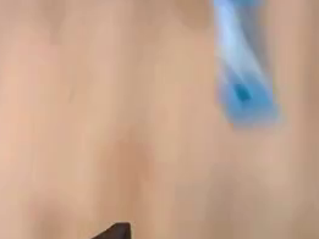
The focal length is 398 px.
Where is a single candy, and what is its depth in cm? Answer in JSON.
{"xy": [238, 51], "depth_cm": 25.7}
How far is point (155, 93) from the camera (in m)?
0.262
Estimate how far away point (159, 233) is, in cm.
25.7
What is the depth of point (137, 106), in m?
0.263
